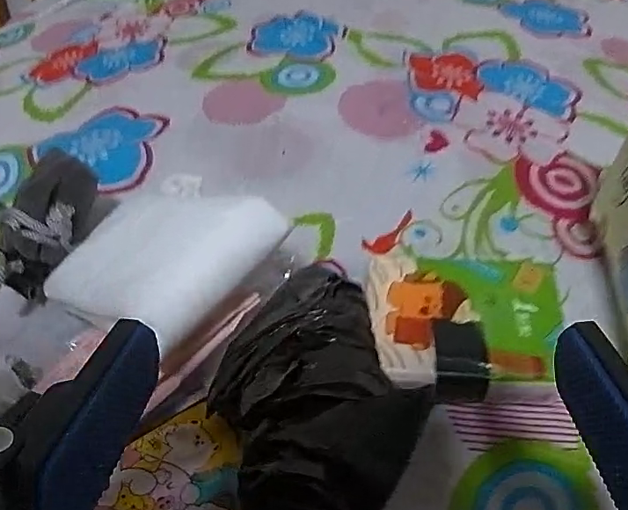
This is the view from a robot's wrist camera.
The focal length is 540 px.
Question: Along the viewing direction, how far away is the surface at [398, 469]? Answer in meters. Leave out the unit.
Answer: 0.111

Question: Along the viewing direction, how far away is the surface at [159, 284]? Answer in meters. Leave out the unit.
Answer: 0.174

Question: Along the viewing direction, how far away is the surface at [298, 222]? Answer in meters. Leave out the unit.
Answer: 0.253

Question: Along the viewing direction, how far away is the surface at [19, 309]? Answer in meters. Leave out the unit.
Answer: 0.222

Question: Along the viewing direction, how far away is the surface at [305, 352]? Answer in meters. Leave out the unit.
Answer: 0.134

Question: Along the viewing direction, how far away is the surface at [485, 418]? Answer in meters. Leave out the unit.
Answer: 0.180

